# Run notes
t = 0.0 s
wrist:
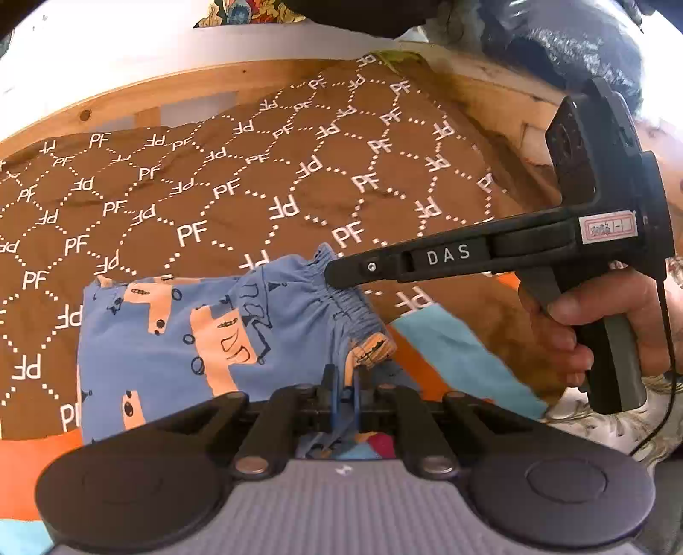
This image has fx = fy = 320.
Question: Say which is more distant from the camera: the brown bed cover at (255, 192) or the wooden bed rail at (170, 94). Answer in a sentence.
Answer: Of the pair the brown bed cover at (255, 192) and the wooden bed rail at (170, 94), the one farther out is the wooden bed rail.

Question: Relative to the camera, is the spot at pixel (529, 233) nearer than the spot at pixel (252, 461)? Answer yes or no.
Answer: No

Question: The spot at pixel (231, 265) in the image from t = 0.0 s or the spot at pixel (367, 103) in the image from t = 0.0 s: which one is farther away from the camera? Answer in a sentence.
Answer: From the camera's viewpoint, the farther of the spot at pixel (231, 265) in the image from t = 0.0 s and the spot at pixel (367, 103) in the image from t = 0.0 s is the spot at pixel (367, 103) in the image from t = 0.0 s.

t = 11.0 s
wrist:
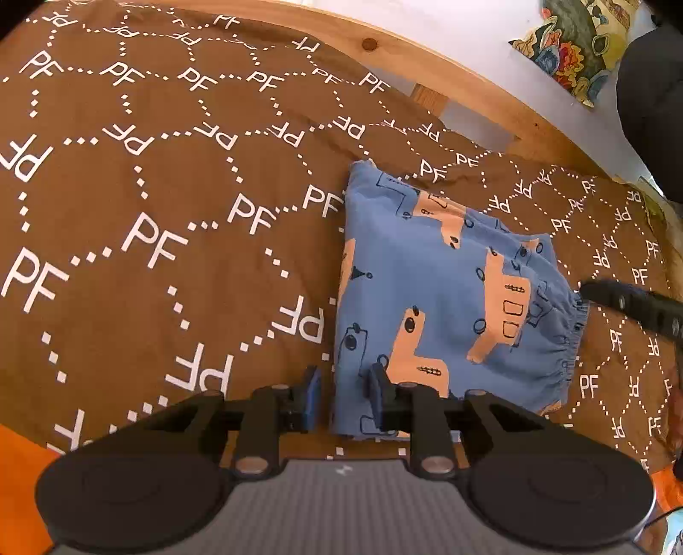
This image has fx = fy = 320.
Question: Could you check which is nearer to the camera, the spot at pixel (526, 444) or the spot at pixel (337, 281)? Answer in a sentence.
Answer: Depth-wise, of the spot at pixel (526, 444) and the spot at pixel (337, 281), the nearer is the spot at pixel (526, 444).

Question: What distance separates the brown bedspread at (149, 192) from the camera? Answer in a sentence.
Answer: The camera is separated from the brown bedspread at (149, 192) by 14.7 centimetres.

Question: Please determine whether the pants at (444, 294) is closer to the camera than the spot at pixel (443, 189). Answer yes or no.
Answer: Yes

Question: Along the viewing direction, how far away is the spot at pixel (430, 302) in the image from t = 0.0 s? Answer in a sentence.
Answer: Measured from the camera, the spot at pixel (430, 302) in the image from t = 0.0 s is 26.2 centimetres away.

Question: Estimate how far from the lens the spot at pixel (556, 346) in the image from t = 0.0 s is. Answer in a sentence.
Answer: The z-distance from the camera to the spot at pixel (556, 346) in the image from t = 0.0 s is 14.3 centimetres.

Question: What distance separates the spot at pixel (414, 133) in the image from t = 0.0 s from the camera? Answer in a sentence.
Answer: The range from the camera to the spot at pixel (414, 133) in the image from t = 0.0 s is 38.4 centimetres.

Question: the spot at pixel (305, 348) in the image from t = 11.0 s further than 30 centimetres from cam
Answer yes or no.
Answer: No

